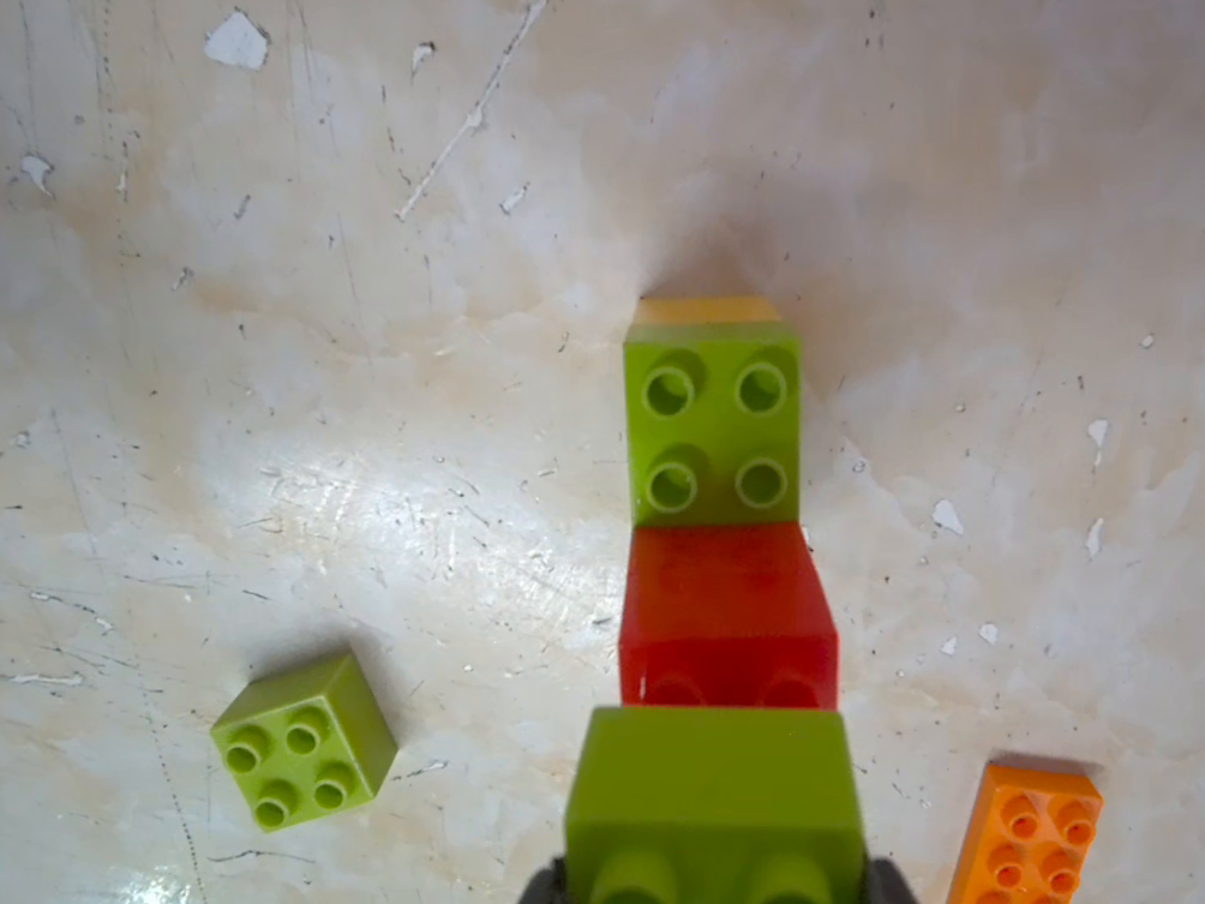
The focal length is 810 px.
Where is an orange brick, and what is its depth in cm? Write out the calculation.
Location: (1033, 826)
Edges: (959, 859), (1073, 892)
Apparent size = √((1073 - 959)² + (892 - 859)²) = 119 px
Physical size ≈ 3.4 cm
Distance = focal length × physical size / apparent size = 810 × 3.4 / 119 = 23.1 cm
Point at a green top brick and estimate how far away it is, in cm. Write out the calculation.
Location: (705, 376)
Edges: (628, 416), (798, 416)
Apparent size = 798 - 628 = 170 px
Physical size ≈ 3.1 cm
Distance = focal length × physical size / apparent size = 810 × 3.1 / 170 = 14.8 cm
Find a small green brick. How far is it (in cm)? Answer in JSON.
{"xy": [305, 741], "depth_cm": 20.4}
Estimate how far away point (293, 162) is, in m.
0.186
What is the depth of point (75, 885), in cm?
23.8
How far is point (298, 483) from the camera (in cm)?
20.7
